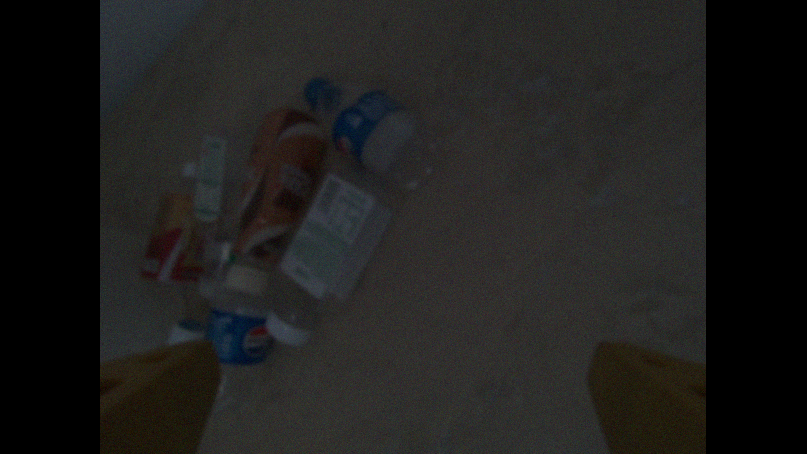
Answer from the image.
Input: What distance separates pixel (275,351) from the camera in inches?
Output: 14.1
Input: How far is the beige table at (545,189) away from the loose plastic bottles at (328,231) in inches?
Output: 6.8
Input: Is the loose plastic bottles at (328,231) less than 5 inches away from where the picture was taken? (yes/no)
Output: no
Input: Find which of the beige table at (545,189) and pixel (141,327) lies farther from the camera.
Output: pixel (141,327)
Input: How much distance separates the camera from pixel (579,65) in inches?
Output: 11.2
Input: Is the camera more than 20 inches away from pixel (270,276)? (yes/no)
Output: no
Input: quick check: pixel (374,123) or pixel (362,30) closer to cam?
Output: pixel (374,123)
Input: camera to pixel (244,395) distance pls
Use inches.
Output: 12.8
